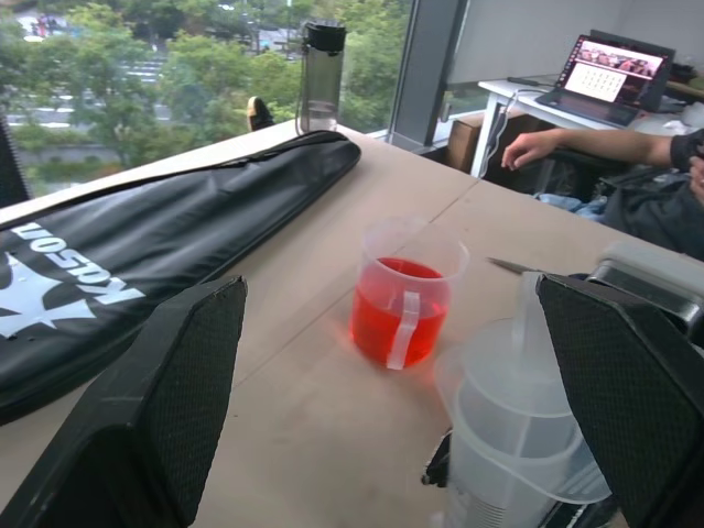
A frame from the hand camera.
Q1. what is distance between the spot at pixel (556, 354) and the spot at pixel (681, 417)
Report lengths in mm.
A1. 35 mm.

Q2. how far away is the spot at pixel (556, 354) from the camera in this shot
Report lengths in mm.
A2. 95 mm.

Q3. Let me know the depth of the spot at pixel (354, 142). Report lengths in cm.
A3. 67.1 cm.

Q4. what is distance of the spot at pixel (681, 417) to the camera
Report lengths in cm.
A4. 6.0 cm.

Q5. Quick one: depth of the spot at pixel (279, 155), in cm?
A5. 59.0 cm.

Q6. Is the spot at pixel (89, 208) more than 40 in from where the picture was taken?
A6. No.

